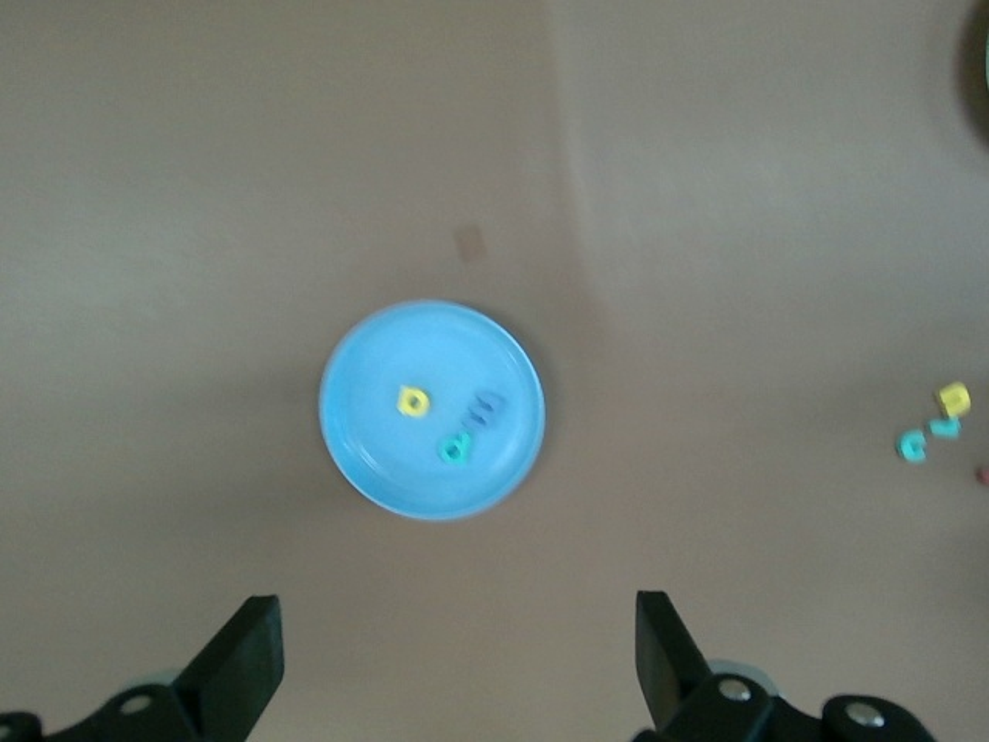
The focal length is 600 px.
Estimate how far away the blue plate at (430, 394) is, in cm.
53.3
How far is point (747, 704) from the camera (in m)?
0.10
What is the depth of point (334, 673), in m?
0.61
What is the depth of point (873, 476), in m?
0.57
